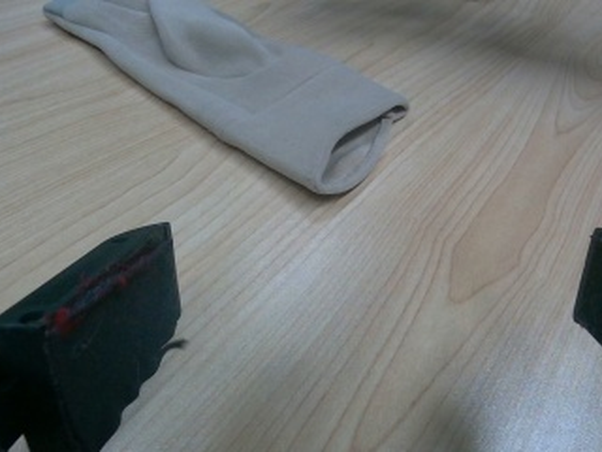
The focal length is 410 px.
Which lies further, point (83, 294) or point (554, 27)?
point (554, 27)

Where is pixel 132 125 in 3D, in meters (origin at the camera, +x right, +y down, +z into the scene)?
(-0.080, -0.048, 0.203)

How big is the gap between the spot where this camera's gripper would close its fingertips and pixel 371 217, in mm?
51

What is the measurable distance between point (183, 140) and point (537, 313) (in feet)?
0.538

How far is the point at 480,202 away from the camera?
0.167 metres

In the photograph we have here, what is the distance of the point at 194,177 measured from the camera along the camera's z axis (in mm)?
177

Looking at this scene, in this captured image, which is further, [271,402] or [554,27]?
[554,27]

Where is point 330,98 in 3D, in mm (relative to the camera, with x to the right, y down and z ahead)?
(16, -69, 220)

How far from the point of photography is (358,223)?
160 mm

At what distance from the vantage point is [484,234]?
155mm

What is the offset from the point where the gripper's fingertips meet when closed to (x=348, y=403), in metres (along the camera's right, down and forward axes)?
(-0.007, 0.042, 0.002)

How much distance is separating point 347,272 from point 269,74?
5.62 inches

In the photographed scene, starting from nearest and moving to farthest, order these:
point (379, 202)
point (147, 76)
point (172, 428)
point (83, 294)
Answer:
point (83, 294)
point (172, 428)
point (379, 202)
point (147, 76)

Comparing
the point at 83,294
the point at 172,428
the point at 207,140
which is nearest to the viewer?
the point at 83,294

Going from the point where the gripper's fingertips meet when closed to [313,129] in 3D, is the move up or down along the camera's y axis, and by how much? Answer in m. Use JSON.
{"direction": "up", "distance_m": 0.055}

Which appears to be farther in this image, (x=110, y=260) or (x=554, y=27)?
(x=554, y=27)

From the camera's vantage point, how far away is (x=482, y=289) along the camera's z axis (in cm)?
13.8

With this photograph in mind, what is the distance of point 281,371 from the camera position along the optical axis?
0.121 meters

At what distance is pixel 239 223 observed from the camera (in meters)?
0.160

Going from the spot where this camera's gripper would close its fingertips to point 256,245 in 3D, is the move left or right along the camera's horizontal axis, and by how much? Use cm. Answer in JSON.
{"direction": "left", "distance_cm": 3.6}

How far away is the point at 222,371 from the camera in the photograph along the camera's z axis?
121 millimetres

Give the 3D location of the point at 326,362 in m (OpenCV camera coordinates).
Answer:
(0.008, 0.041, 0.122)

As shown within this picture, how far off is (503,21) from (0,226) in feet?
1.094

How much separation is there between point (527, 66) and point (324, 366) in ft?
0.778

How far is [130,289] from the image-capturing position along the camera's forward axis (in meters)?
0.074

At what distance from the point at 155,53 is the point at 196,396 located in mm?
206
